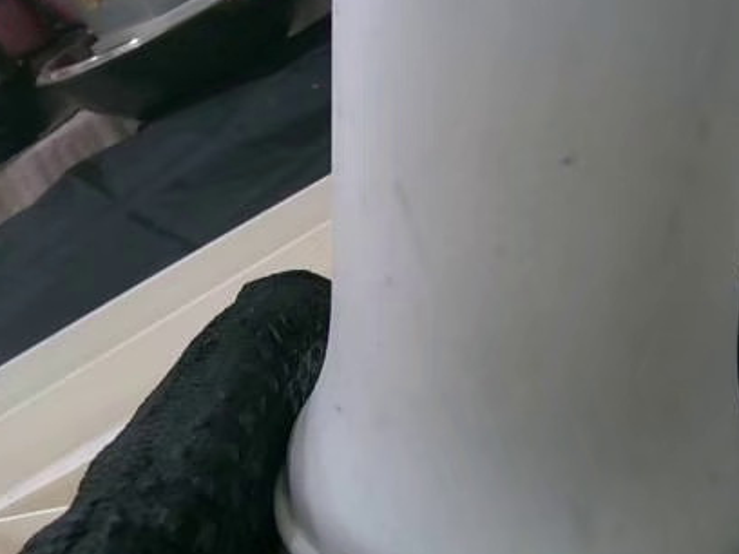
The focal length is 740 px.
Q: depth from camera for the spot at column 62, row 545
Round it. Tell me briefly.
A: 6 cm.
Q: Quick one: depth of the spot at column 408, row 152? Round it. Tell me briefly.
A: 6 cm.
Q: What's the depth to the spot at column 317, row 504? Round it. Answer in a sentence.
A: That's 6 cm.
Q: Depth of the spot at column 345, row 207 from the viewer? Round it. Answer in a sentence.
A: The camera is 6 cm from the spot at column 345, row 207.
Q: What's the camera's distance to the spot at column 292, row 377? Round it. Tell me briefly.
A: Roughly 7 cm.
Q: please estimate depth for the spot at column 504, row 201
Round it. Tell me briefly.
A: 5 cm or so.
